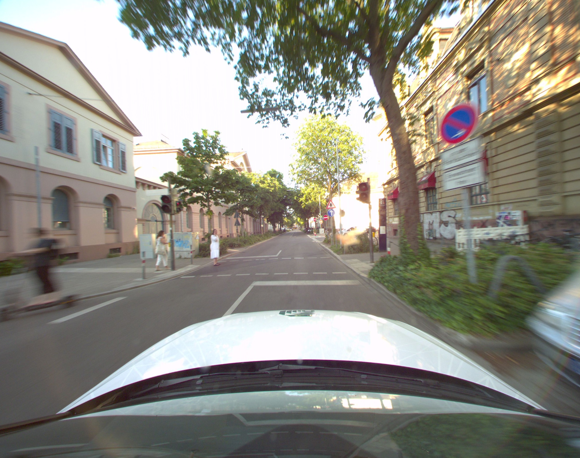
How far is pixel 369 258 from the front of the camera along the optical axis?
30.6 feet

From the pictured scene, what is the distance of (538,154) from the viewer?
741 cm

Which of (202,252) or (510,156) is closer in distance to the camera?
(510,156)

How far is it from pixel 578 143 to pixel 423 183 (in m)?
7.12

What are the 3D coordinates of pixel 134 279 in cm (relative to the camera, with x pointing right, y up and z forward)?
(-546, -174, 743)

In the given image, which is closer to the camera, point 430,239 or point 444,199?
point 444,199

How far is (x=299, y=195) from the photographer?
49.9 m

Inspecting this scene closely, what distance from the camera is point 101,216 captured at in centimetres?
1276

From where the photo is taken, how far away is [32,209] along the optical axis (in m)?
9.46

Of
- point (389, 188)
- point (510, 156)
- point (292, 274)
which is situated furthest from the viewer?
point (389, 188)

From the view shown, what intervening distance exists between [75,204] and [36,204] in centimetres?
193

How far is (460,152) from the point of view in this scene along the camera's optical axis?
335cm

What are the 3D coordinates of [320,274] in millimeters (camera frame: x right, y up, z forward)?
(852, -1529, 7113)

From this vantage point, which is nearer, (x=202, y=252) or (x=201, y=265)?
(x=201, y=265)

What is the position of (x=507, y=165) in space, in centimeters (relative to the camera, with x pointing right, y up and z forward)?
(851, 245, 863)

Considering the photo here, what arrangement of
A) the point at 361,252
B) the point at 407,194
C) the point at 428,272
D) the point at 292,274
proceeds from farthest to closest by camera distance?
1. the point at 361,252
2. the point at 292,274
3. the point at 407,194
4. the point at 428,272

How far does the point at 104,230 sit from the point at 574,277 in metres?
17.8

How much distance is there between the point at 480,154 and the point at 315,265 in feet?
22.2

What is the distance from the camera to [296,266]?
894cm

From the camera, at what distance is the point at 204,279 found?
7000 millimetres

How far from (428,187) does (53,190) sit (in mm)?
20531

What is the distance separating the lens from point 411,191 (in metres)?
4.95

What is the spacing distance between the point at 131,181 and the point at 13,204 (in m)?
6.78
